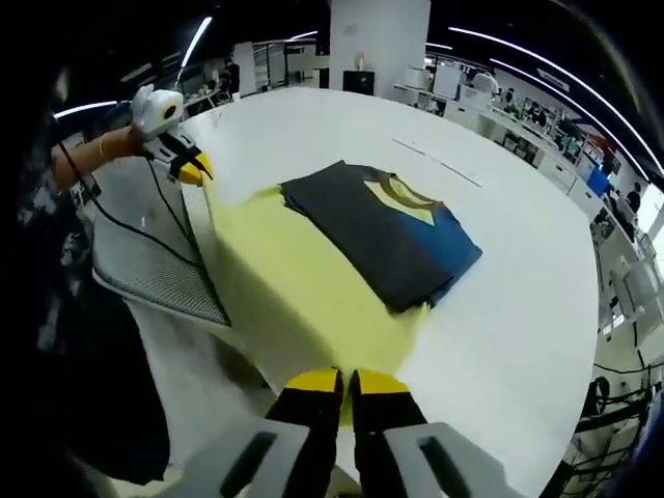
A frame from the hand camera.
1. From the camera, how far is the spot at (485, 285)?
Depth: 10.7 in.
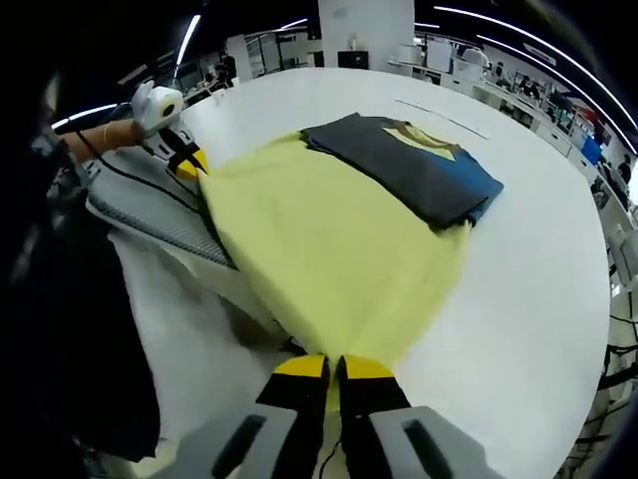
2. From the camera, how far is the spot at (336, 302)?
Depth: 5.5 in.
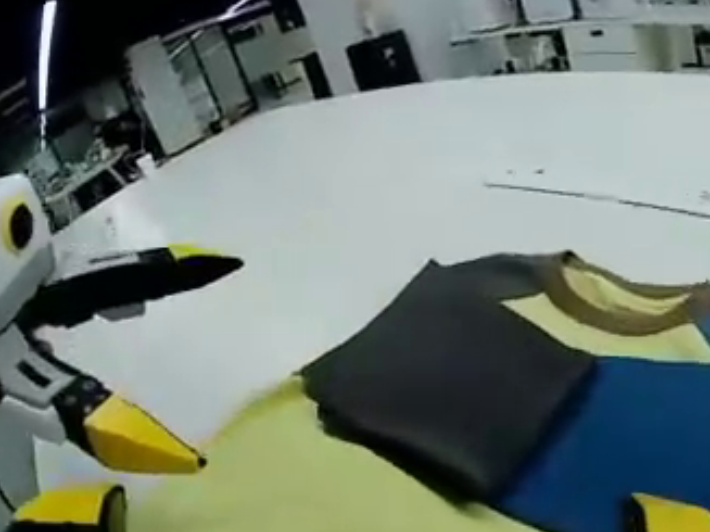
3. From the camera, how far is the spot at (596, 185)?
Depth: 17.3 in.
